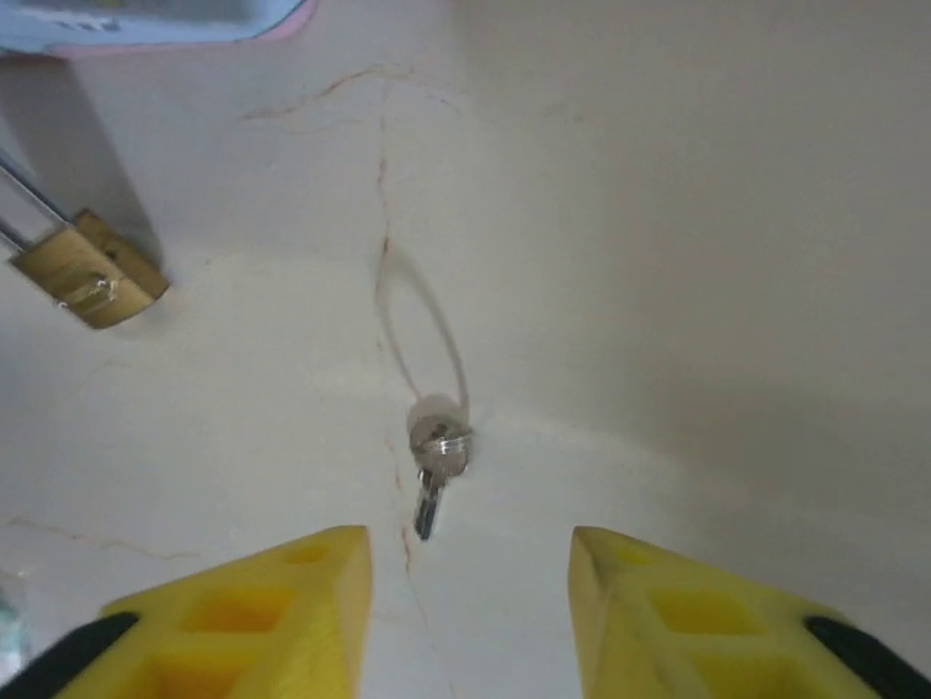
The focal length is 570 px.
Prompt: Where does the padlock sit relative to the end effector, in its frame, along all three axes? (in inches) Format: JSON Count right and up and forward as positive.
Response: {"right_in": -3.6, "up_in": 1.2, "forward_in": 2.3}

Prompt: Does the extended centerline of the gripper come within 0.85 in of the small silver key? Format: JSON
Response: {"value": true}

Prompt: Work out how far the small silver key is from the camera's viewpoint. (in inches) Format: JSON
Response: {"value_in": 5.2}

